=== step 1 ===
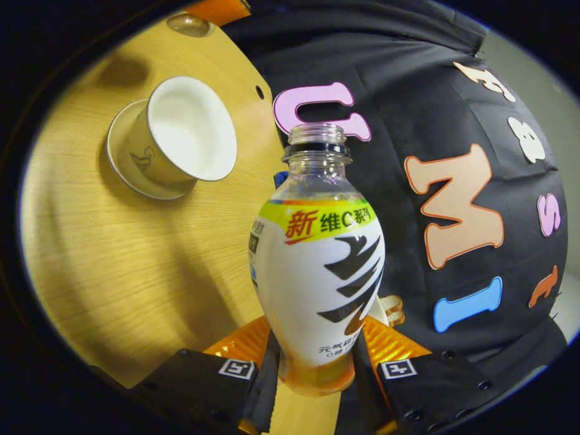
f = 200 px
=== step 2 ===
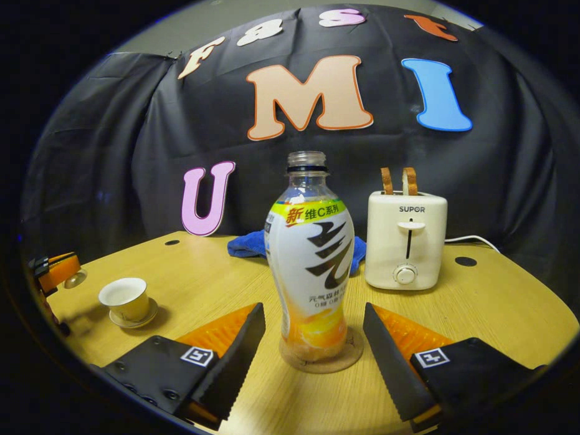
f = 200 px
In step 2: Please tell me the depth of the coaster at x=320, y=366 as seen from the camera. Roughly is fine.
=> Approximately 15 centimeters
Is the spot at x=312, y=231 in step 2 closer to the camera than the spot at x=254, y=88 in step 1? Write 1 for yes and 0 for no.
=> 1
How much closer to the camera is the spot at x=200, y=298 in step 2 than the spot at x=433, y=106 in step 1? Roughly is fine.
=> 18 centimeters
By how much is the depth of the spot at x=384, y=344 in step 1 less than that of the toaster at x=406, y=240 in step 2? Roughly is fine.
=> 17 centimeters
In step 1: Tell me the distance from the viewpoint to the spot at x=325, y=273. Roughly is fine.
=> Approximately 6 centimeters
